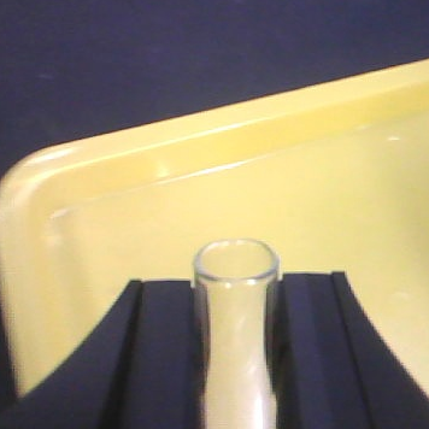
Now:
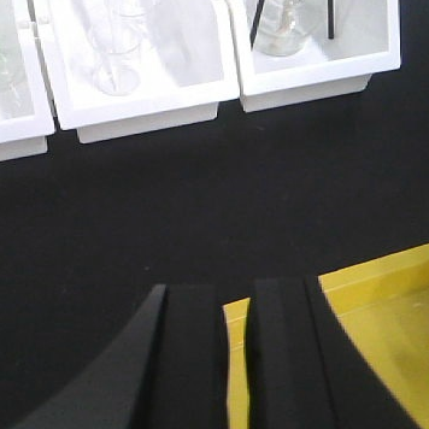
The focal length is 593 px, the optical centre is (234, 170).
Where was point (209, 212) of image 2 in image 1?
[127, 7]
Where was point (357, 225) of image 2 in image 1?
[324, 39]
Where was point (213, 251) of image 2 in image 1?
[132, 58]
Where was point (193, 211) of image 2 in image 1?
[105, 3]
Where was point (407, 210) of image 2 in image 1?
[388, 24]
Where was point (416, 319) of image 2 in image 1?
[389, 157]
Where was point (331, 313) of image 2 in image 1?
on the gripper
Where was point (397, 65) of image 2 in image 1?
out of view
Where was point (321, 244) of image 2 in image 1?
[276, 59]
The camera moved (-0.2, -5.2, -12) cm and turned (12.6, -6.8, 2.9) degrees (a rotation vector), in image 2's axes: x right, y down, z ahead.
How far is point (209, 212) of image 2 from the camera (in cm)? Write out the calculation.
Same point in image 1: (127, 7)
Lens distortion: small
Without the rotation = (127, 7) rotated by (-12.6, 6.8, -2.9) degrees = (197, 146)
Shift in y = 146 − 212 = -66 px
Pixels from centre = 146 − 170 = -24 px
Depth = (focal length × move down − pixels from centre × move ahead) ÷ shift = (593 × (-5.2) − (-24) × (-12)) ÷ (-66) = (-3083.6 − 288) ÷ (-66) = -3371.6 ÷ (-66) = 51.1 cm
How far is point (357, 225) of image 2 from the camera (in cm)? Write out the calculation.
Same point in image 1: (324, 39)
Lens distortion: small
Without the rotation = (324, 39) rotated by (-12.6, 6.8, -2.9) degrees = (391, 164)
Shift in y = 164 − 225 = -61 px
Pixels from centre = 164 − 170 = -6 px
Depth = (focal length × move down − pixels from centre × move ahead) ÷ shift = (593 × (-5.2) − (-6) × (-12)) ÷ (-61) = (-3083.6 − 72) ÷ (-61) = -3155.6 ÷ (-61) = 51.7 cm
